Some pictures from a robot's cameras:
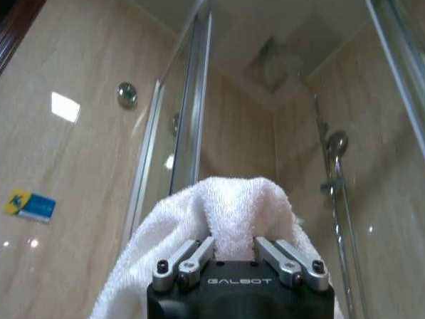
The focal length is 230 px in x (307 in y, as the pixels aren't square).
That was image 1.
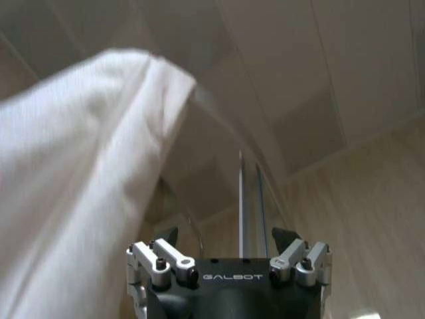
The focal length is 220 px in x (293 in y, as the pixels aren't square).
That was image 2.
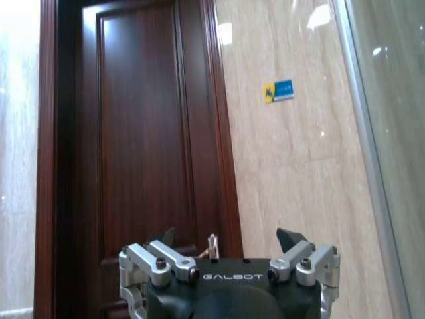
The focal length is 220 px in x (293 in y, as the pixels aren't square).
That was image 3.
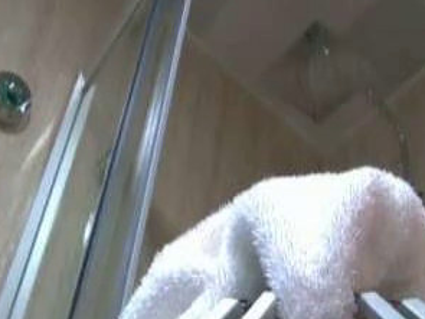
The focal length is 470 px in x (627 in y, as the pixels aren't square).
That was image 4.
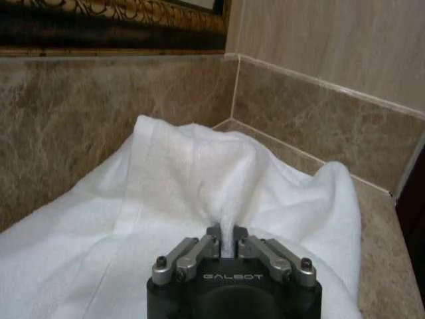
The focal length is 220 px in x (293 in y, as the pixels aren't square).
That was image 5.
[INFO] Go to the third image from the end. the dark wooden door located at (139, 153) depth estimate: 1018 mm
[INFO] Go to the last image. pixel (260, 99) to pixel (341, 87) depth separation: 78 mm
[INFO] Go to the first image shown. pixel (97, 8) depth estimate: 1158 mm
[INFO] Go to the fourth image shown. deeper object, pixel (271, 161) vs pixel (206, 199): pixel (271, 161)
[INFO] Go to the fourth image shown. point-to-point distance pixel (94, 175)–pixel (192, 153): 342 mm
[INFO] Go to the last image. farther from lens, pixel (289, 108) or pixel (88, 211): pixel (289, 108)
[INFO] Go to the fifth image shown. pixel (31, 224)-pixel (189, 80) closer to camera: pixel (31, 224)
